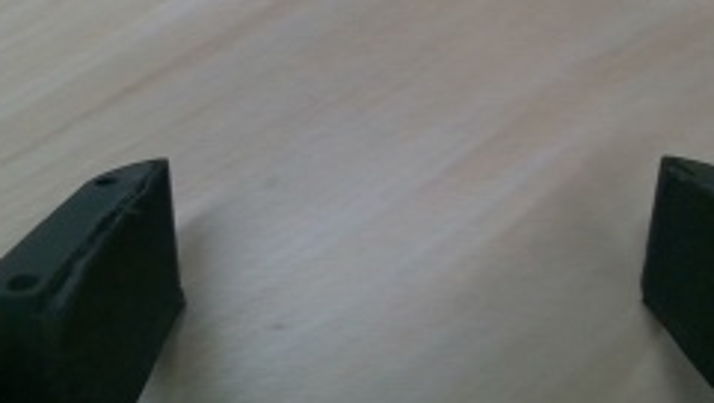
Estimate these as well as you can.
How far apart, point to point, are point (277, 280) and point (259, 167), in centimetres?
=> 2.1 cm.
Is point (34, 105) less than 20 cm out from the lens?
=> Yes.
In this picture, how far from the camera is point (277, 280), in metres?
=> 0.112 m.
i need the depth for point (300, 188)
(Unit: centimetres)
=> 11.7 cm.
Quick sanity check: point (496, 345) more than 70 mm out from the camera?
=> Yes.
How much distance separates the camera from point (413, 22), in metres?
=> 0.132 m.
